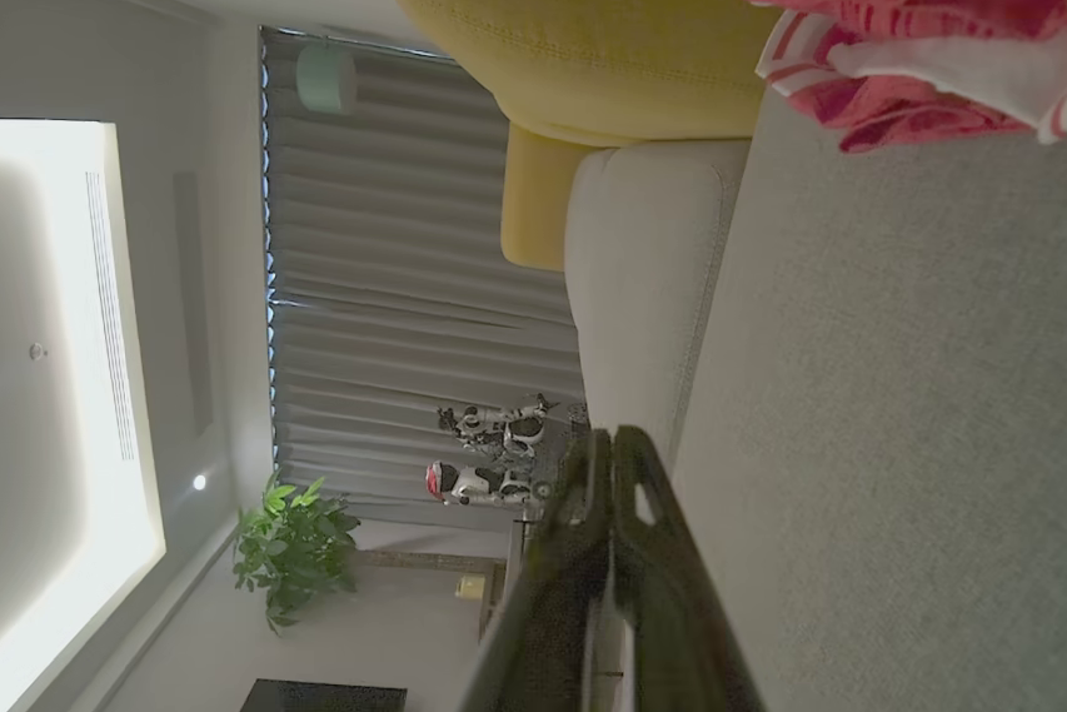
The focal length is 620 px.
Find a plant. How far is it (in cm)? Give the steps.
Pixel: (297, 544)
Endpoints: (291, 623), (299, 493)
Apparent size = sqrt((299 - 291)^2 + (623 - 493)^2) = 130 px
True size: about 73.9 cm
Distance = focal length * true size / apparent size = 620 * 73.9 / 130 = 352.4 cm
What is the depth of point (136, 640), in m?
3.168
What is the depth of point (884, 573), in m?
0.200
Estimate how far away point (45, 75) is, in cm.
226.4
